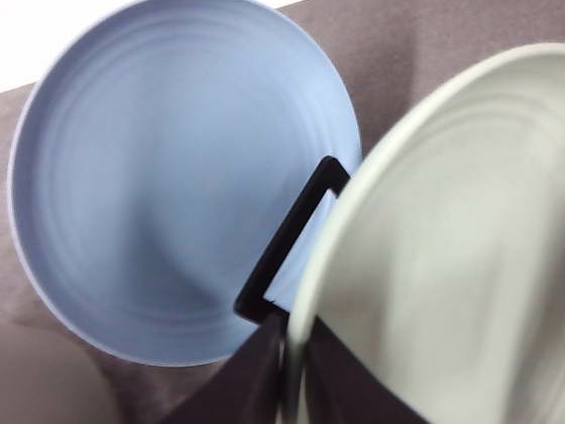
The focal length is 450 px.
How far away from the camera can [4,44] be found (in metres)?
0.58

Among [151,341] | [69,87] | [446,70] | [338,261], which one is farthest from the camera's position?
[446,70]

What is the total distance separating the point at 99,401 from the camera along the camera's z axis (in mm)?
313

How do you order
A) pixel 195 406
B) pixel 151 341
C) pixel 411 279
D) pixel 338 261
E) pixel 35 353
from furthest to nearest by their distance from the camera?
1. pixel 35 353
2. pixel 151 341
3. pixel 411 279
4. pixel 338 261
5. pixel 195 406

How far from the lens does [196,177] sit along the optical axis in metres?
0.26

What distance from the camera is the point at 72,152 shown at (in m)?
0.22

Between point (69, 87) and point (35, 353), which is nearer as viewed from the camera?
point (69, 87)

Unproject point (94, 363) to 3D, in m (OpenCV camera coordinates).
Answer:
(-0.141, 0.114, 0.345)

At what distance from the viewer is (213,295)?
0.28 metres

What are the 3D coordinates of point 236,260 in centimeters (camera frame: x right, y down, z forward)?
(-2.9, 3.1, 28.6)

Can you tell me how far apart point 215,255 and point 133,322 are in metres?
0.06

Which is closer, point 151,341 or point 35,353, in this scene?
point 151,341

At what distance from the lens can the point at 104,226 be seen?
235 mm

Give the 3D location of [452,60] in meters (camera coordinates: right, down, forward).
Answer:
(0.127, -0.114, 0.343)

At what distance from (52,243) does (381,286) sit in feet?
0.52

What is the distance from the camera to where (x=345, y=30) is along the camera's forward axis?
40.4 centimetres

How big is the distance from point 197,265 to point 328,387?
207 mm

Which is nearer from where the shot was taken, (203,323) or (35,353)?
(203,323)

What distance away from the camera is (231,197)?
0.910 feet

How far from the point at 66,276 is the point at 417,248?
166 mm

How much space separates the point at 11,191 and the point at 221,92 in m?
0.12

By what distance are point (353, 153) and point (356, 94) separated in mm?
104

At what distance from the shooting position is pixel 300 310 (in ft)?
0.33
